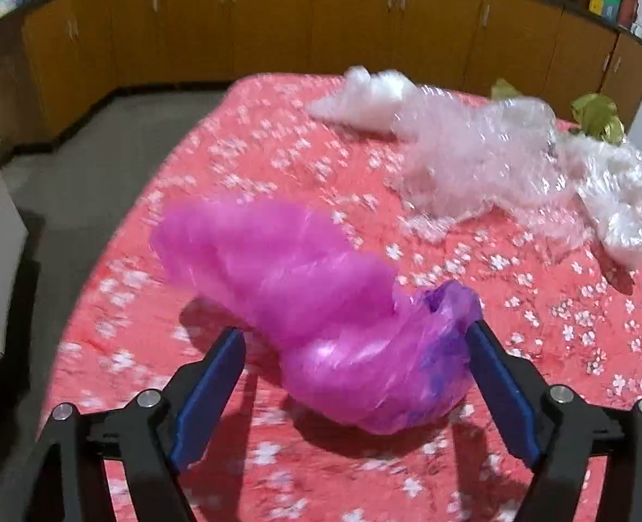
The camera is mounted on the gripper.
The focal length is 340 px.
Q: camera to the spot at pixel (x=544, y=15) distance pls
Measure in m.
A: 0.958 m
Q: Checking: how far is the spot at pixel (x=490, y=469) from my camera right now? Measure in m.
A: 0.106 m
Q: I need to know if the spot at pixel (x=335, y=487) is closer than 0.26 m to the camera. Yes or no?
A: Yes
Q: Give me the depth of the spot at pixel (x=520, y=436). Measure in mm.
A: 63 mm
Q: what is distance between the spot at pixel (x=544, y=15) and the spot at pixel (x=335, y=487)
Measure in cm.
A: 176.9 cm
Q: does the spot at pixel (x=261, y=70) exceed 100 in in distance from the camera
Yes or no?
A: No
